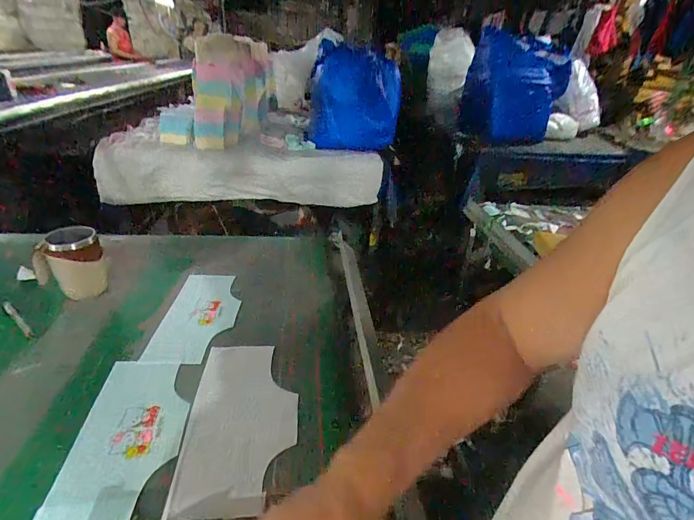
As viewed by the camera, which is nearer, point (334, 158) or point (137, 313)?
point (137, 313)

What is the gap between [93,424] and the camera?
0.534 metres

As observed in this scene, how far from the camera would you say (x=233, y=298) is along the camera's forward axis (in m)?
0.831

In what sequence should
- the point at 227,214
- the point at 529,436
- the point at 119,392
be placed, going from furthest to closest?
the point at 227,214, the point at 119,392, the point at 529,436

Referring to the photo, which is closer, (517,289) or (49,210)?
(517,289)

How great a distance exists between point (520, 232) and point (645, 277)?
1.072 m

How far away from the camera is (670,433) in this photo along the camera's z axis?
0.693 feet

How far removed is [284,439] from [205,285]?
0.425m

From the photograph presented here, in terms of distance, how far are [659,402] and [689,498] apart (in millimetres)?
48

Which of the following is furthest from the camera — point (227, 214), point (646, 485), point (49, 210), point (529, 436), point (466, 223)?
point (227, 214)

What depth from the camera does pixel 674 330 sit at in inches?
8.52

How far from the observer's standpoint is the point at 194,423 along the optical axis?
0.533m

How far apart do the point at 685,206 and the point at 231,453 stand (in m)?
0.542

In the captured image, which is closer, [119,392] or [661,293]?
[661,293]

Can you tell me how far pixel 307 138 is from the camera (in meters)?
1.998

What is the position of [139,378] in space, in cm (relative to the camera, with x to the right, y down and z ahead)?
(-33.9, 19.3, 61.9)

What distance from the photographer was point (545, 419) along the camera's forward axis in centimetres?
38.2

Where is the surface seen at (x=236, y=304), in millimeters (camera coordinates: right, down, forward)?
(-234, 95, 805)

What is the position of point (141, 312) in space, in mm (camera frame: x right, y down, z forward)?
(-474, 120, 876)

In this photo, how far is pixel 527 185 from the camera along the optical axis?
220.1 cm

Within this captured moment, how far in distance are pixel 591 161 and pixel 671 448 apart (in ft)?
8.423

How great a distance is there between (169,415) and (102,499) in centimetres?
12.3

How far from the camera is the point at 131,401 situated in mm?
573
